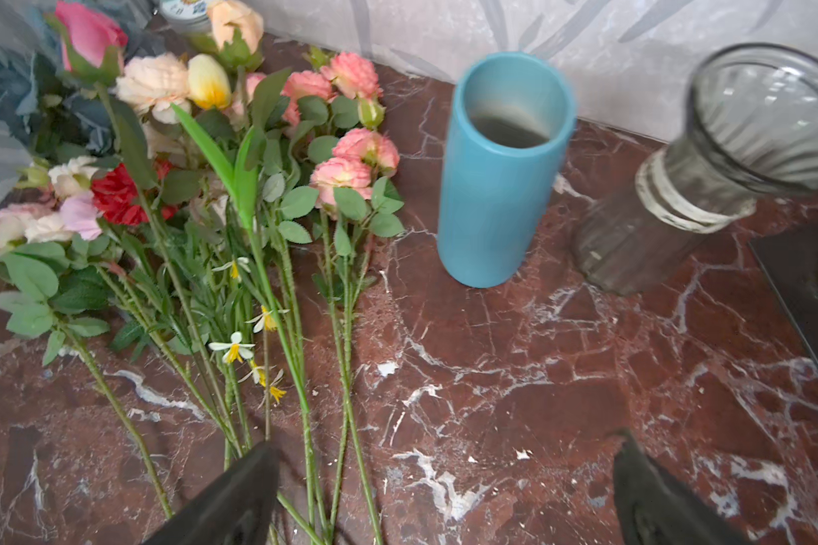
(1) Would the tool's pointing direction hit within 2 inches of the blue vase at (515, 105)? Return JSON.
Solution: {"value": false}
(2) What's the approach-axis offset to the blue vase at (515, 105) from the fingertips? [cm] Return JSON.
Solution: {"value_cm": 18.4}
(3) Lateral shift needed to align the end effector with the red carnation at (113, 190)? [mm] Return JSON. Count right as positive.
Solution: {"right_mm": -297}
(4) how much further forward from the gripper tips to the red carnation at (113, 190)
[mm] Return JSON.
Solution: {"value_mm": 231}
